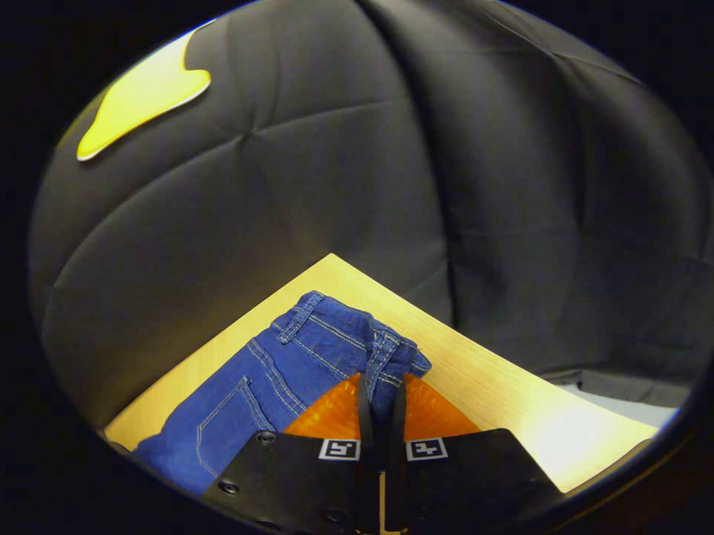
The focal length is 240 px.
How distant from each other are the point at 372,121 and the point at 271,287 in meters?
0.302

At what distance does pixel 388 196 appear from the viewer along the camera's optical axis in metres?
0.364

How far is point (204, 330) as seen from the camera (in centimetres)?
27.9

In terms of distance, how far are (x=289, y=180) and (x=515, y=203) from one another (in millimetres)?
346

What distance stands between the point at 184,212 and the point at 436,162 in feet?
1.257

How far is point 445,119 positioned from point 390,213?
0.678ft

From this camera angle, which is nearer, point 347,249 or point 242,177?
point 242,177

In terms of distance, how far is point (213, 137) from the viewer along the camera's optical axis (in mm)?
181

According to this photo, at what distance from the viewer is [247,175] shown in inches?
9.03

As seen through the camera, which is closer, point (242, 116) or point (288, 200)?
point (242, 116)

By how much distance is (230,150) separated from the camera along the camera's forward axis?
20.2 cm

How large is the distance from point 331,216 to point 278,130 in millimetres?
153

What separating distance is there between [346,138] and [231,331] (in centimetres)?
33.2

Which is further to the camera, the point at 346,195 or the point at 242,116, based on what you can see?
the point at 346,195

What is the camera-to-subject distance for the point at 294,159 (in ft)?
0.826

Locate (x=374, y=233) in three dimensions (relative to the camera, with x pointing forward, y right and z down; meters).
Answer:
(0.383, 0.028, -0.062)

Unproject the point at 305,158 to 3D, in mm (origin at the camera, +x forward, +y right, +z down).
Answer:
(259, -65, -150)

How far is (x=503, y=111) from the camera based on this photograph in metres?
0.230

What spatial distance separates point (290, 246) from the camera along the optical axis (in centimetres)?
30.9

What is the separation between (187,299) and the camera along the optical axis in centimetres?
24.8

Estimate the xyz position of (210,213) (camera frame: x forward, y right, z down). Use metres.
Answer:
(0.225, -0.165, -0.069)
